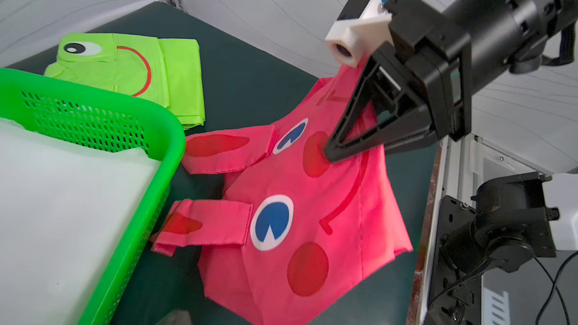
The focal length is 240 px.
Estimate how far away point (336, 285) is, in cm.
16.2
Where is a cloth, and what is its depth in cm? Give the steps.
Position in the image: (148, 68)
Opposite edges: (65, 36), (202, 89)
Size in pixels = √((202 - 65)² + (89 - 36)²) = 147 px
Actual size ≈ 25.1 cm
Depth = focal length · actual size / size in pixels = 240 · 25.1 / 147 = 41.0 cm
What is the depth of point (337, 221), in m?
0.179
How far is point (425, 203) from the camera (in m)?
0.420
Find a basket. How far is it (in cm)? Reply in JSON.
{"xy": [83, 115], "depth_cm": 29.5}
